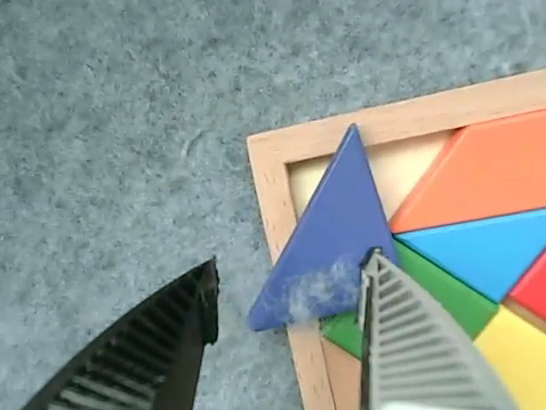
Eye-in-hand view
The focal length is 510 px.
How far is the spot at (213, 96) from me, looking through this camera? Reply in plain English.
The spot at (213, 96) is at a depth of 5.9 inches.
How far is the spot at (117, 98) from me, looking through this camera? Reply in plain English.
The spot at (117, 98) is at a depth of 6.1 inches.
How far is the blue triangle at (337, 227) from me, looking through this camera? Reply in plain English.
The blue triangle at (337, 227) is at a depth of 5.4 inches.
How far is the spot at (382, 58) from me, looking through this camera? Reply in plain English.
The spot at (382, 58) is at a depth of 5.7 inches.
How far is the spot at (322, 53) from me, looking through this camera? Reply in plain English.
The spot at (322, 53) is at a depth of 5.7 inches.
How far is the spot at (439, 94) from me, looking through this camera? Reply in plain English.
The spot at (439, 94) is at a depth of 5.4 inches.
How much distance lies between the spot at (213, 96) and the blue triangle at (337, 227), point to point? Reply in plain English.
The vector from the spot at (213, 96) to the blue triangle at (337, 227) has a length of 2.1 inches.
